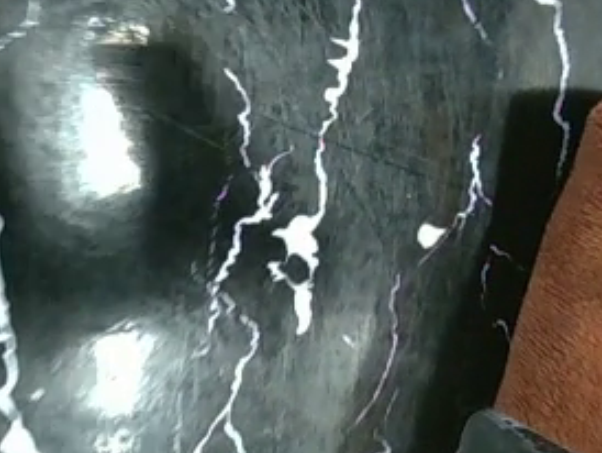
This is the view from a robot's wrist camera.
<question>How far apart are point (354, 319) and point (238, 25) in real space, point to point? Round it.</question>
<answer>approx. 7 centimetres</answer>
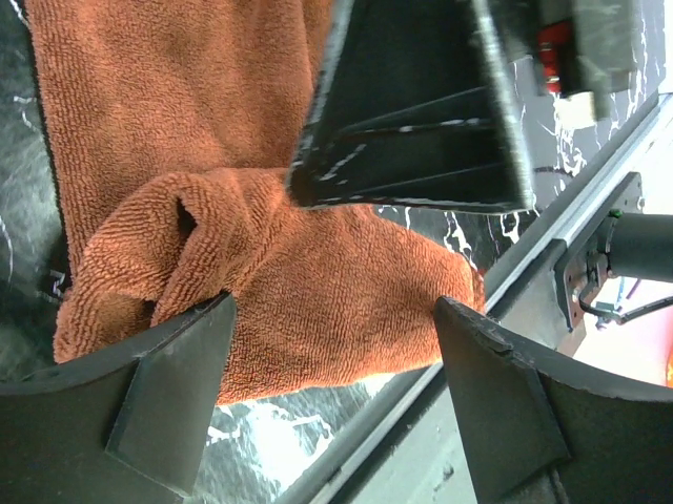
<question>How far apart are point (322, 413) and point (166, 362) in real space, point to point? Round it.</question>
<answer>approx. 13 centimetres</answer>
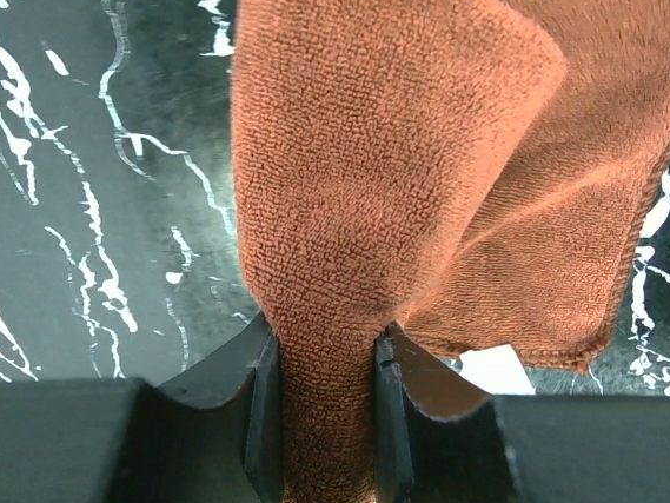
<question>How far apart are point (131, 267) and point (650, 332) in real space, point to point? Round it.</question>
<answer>approx. 22 centimetres</answer>
